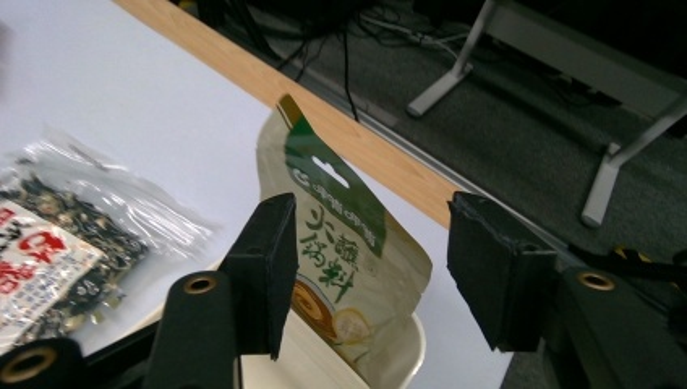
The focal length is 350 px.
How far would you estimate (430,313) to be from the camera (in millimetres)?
308

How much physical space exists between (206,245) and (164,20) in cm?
37.0

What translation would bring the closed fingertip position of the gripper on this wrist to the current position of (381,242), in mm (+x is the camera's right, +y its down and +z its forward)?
(9, 13, 50)

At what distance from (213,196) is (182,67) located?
19.7cm

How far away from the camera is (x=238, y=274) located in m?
0.071

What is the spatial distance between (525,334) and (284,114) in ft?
0.489

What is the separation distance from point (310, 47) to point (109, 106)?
136.2 centimetres

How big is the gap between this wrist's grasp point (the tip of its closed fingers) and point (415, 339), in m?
0.120

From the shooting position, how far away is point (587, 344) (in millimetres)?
54

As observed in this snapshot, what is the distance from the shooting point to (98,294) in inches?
10.24

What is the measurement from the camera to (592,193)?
131.8cm

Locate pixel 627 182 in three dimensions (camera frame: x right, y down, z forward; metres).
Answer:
(1.171, -0.055, 1.431)

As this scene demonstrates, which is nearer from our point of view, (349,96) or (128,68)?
(128,68)

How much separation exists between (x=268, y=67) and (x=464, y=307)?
38.8 cm

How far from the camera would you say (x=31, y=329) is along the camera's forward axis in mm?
239

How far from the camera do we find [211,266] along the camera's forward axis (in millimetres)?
296

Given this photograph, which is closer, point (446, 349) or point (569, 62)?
point (446, 349)

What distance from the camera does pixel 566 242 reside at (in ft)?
3.973

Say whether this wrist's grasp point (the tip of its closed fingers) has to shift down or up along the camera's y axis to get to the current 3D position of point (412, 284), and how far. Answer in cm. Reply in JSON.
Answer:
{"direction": "down", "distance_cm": 3.3}

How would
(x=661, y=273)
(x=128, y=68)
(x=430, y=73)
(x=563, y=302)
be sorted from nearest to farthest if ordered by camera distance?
(x=563, y=302)
(x=128, y=68)
(x=661, y=273)
(x=430, y=73)

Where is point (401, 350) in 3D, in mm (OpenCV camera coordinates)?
(34, 89, 200)

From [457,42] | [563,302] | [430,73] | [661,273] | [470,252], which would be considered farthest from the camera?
[457,42]

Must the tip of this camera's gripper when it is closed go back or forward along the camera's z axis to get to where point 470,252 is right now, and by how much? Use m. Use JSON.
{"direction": "back", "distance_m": 0.024}

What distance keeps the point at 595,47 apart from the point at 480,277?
156.0 cm

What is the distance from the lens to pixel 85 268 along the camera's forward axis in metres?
0.267

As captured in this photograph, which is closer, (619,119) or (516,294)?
(516,294)

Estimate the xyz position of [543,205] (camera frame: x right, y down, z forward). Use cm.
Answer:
(74.3, 3.4, 129.2)
